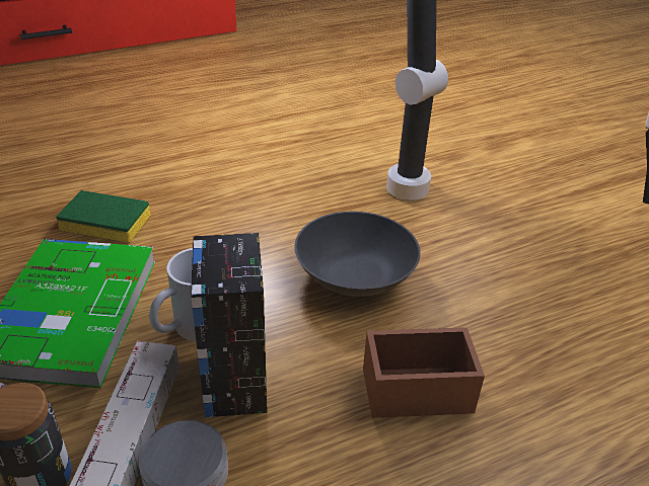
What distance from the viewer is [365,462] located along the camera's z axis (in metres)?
0.69

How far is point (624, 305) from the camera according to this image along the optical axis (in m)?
0.90

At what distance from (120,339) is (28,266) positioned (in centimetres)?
17.6

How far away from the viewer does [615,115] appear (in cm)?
133.6

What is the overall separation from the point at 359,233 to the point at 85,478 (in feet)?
1.63

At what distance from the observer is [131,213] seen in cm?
97.9

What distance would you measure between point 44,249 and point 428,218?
0.56 metres

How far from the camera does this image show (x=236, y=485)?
2.181 ft

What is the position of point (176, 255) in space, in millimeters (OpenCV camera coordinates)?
(-177, 15, 801)

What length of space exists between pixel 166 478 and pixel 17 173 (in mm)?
684

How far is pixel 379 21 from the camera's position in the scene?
1.72 meters

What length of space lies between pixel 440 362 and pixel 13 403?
457mm

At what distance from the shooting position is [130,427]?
0.67m

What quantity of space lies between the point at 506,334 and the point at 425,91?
1.169ft

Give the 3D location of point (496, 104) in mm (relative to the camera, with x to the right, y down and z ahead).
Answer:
(344, -277, 1360)

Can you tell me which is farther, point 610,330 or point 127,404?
point 610,330

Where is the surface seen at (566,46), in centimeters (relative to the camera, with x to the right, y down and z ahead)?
(57.5, -46.9, 162.2)

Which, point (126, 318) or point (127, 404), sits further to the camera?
point (126, 318)

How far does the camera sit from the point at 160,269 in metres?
0.92

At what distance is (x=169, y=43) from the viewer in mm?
1570
